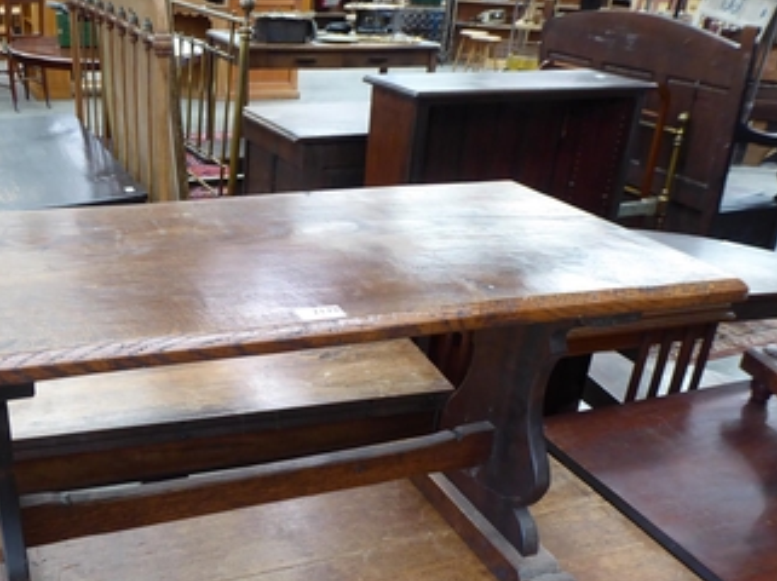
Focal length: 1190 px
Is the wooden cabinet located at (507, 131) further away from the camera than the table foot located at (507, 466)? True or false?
true

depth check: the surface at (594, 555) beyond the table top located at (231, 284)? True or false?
true

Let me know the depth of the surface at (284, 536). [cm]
approx. 155.4 cm

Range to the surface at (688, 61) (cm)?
approx. 283.4 cm

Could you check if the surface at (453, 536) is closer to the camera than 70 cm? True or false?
false

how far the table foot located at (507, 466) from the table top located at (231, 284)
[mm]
approx. 461 mm

